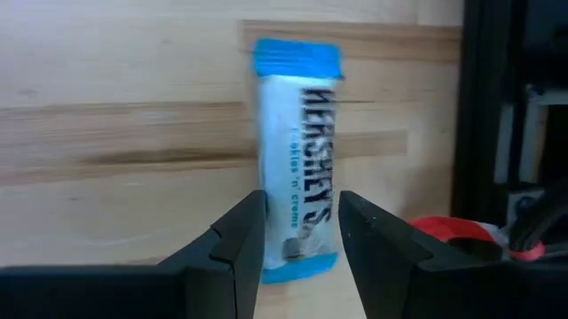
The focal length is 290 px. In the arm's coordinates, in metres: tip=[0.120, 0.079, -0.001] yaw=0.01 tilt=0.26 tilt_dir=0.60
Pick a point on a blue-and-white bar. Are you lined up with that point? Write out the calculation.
Blue-and-white bar: pixel (296, 186)
Spot straight below the gripper: (310, 206)
Gap right in the picture: about -0.006 m
Gap up in the picture: about 0.009 m
Picture right, in the arm's axes = (cos(yaw), sin(yaw)) = (cos(0.01), sin(0.01)) = (1.000, 0.010)
Picture up, in the arm's axes = (-sin(yaw), cos(yaw)) = (-0.010, 1.000)
Move = gap right * picture right + gap up * picture up = -0.006 * (1.000, 0.010) + 0.009 * (-0.010, 1.000) = (-0.006, 0.009) m
Target = tip + move = (0.120, 0.079) + (-0.006, 0.009) = (0.114, 0.088) m
Distance to move = sqrt((-0.006)^2 + 0.009^2) = 0.011 m
Lined up (within 0.02 m)? 0.011 < 0.02, so yes
